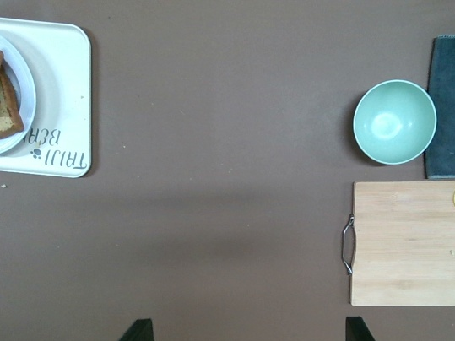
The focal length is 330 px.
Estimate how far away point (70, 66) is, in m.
0.576
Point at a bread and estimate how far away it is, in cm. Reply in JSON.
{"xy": [12, 124], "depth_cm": 55.3}
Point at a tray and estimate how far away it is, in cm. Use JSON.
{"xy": [55, 148], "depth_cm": 60.1}
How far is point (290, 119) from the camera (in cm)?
58.1
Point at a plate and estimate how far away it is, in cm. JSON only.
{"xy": [18, 71], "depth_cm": 57.4}
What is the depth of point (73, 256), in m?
0.634
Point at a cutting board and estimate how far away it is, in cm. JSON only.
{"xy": [419, 248], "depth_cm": 60.0}
